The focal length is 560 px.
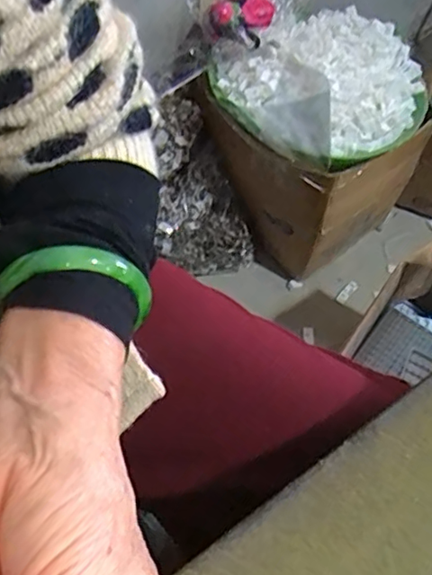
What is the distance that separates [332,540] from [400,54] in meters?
0.982

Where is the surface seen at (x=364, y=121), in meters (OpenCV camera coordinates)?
(0.253, -0.284, 0.941)

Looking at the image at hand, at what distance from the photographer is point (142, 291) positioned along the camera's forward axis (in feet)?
0.915

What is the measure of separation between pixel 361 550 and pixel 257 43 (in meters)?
0.903

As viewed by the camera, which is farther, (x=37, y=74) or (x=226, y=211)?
(x=226, y=211)

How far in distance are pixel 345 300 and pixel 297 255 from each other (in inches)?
6.14

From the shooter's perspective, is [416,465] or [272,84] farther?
[272,84]

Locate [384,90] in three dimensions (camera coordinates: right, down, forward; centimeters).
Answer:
(29.5, -34.5, 95.9)

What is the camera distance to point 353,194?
0.947m

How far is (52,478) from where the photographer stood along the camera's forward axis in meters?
0.185

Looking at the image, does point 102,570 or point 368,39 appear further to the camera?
point 368,39

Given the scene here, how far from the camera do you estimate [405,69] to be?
1.005 metres

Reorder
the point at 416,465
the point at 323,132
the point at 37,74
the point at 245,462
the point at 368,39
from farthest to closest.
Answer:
the point at 368,39, the point at 323,132, the point at 245,462, the point at 416,465, the point at 37,74

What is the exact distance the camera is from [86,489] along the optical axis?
0.185 meters

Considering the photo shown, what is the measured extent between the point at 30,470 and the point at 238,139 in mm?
842

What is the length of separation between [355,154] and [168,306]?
65.0 centimetres

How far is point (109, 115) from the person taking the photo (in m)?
0.288

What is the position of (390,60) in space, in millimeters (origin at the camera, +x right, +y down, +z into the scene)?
(316, -413, 996)

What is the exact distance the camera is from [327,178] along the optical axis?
0.891 metres

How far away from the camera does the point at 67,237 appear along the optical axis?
10.35 inches

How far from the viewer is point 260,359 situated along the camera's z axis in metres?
0.370

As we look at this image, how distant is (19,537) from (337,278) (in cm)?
105.4

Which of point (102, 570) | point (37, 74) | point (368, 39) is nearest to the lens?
point (102, 570)
